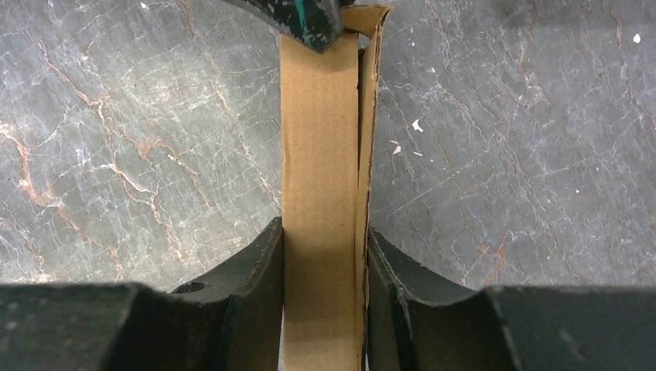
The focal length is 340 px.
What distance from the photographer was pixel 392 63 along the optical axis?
26.5cm

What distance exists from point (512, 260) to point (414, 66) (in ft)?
0.611

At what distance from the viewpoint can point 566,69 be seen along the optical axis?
278mm

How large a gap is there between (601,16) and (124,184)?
0.410 meters

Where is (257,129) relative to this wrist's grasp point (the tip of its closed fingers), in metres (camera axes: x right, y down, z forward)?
(-0.052, -0.061, 0.112)

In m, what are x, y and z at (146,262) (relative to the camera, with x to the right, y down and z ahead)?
(-0.143, 0.060, 0.264)

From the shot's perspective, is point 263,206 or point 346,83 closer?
point 346,83

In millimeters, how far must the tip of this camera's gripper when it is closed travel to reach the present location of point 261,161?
130

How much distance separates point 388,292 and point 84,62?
0.284 meters

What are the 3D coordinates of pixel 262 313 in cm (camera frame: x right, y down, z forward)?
(-1.7, 3.4, 8.8)

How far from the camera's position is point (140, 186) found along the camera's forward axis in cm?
25.8

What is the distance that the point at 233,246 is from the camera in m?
0.268

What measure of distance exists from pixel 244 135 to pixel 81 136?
0.122 m

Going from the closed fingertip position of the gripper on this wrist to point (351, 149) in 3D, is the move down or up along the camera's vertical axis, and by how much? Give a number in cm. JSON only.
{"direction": "up", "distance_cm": 3.1}

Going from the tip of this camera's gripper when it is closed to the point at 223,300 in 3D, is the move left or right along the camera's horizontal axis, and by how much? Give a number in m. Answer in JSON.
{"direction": "left", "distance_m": 0.017}

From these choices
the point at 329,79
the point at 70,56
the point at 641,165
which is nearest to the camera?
the point at 329,79

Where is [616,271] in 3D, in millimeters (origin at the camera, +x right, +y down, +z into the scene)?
(262, 77, 298)

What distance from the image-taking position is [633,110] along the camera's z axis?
0.937 feet

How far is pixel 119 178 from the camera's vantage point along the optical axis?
0.256 m

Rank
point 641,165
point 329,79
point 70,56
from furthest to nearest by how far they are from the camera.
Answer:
point 641,165, point 70,56, point 329,79

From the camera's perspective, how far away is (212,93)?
25.6 cm

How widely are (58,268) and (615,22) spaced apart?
1.619 feet

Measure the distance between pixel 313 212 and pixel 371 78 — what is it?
2.16 inches

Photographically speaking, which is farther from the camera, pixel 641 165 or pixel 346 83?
pixel 641 165

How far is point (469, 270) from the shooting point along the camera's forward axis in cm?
28.7

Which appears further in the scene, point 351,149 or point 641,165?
point 641,165

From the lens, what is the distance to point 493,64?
0.272 meters
